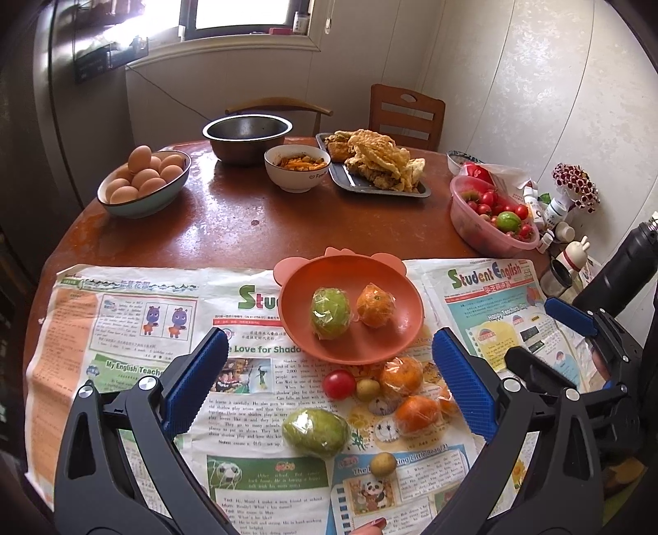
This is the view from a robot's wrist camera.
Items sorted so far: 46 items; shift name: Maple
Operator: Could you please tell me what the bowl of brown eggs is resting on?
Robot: The bowl of brown eggs is resting on the wooden table.
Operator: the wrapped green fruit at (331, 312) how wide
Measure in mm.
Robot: The estimated width of the wrapped green fruit at (331, 312) is 36 mm.
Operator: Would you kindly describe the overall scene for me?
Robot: A round wooden table is partly covered with newspaper, and two black grippers with blue pads reach in from the front. Fruit, some of it wrapped in plastic, lies on the paper and in a dish with ear-shaped edges. Farther back are a bowl of eggs, a metal bowl, a tray of food and a pink basket of produce, with chairs and a window behind.
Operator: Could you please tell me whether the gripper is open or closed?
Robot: The grippers are open.
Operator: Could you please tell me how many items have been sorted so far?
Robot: So far, 46 items have been sorted.
